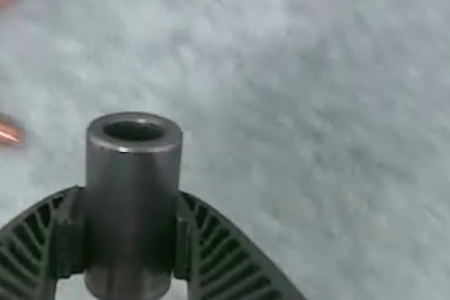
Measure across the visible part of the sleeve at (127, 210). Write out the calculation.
True span ≈ 1.9 cm
Edges: (86, 210), (176, 210)
Span in pixels = 176 − 86 = 90 px
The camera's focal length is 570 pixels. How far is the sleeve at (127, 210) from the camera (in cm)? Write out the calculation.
Depth = focal length × true span ÷ span in pixels = 570 × 1.9 ÷ 90 = 12.0 cm
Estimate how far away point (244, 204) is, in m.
0.240
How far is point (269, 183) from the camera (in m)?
0.243
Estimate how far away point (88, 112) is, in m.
0.246
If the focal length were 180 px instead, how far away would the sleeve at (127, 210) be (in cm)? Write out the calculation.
Depth = focal length × true span ÷ span in pixels = 180 × 1.9 ÷ 90 = 3.8 cm
